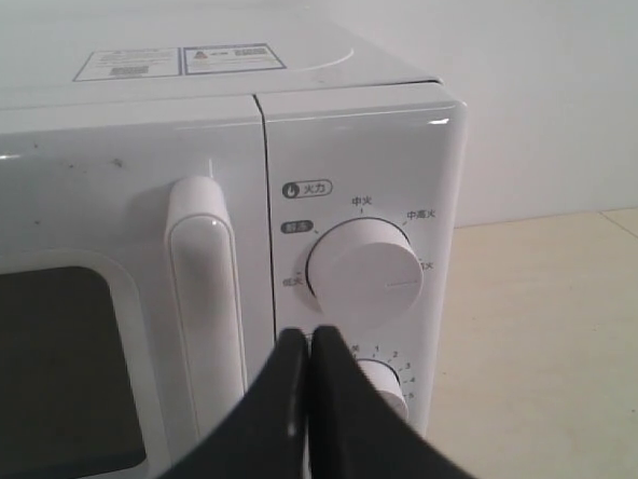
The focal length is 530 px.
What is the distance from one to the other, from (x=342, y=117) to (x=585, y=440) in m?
0.317

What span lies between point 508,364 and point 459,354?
0.039 metres

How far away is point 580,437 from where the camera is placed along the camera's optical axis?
0.382 meters

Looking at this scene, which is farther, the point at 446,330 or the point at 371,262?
the point at 446,330

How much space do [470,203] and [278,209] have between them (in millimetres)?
476

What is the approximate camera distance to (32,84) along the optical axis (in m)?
0.222

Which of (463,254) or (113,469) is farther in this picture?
(463,254)

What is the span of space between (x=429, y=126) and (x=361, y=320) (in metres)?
0.082

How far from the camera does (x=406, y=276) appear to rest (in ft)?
0.695

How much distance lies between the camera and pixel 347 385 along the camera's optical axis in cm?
9.0

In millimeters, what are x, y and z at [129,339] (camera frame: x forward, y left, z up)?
(220, 78, -41)

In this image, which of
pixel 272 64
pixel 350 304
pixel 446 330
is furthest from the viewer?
pixel 446 330

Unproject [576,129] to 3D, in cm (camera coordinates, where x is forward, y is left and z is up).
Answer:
(61.3, -29.4, 12.5)

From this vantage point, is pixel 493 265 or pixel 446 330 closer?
pixel 446 330

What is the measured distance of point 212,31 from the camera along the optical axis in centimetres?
33.3

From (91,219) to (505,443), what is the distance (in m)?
0.320

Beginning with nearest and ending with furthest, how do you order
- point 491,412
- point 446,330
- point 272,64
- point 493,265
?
1. point 272,64
2. point 491,412
3. point 446,330
4. point 493,265

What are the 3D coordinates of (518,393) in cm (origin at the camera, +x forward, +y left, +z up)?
(41.9, -15.4, -11.8)

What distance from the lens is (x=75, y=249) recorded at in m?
0.193

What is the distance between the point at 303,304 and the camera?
0.745 feet

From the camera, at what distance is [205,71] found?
0.780 feet

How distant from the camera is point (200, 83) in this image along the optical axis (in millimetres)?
220

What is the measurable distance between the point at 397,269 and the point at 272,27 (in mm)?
213
